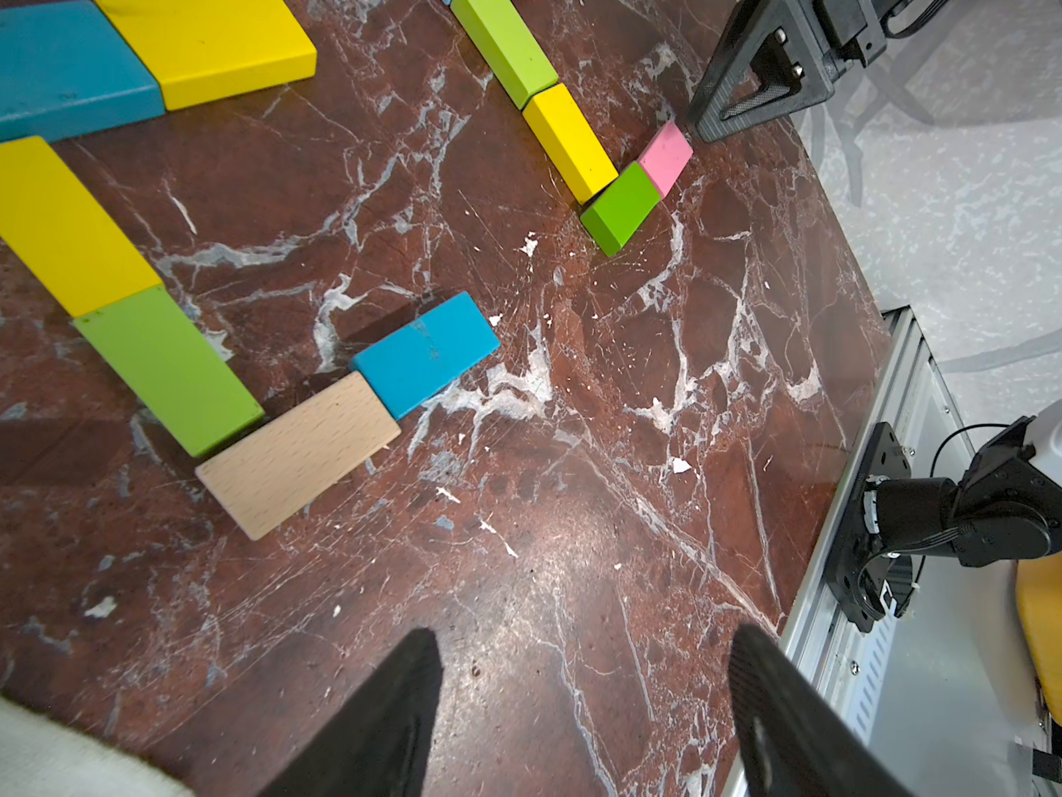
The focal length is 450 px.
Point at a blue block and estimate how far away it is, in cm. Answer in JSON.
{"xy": [427, 353], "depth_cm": 19.5}
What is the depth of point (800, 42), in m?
0.261
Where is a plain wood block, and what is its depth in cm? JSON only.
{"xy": [299, 455], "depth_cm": 16.1}
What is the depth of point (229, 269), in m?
0.170
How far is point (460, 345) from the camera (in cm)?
20.4
